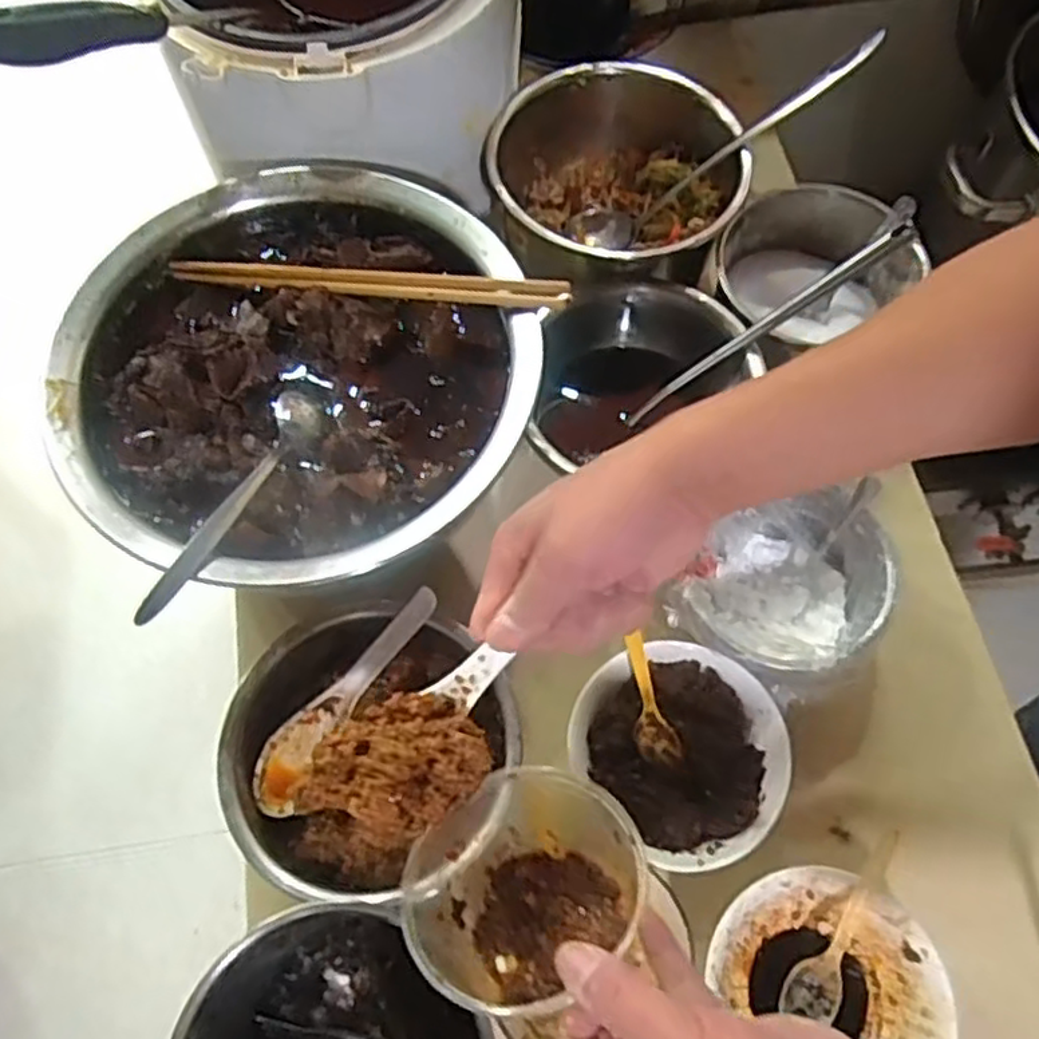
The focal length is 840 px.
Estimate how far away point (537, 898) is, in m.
0.401
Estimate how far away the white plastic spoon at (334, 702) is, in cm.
49.6
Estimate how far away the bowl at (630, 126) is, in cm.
65.5
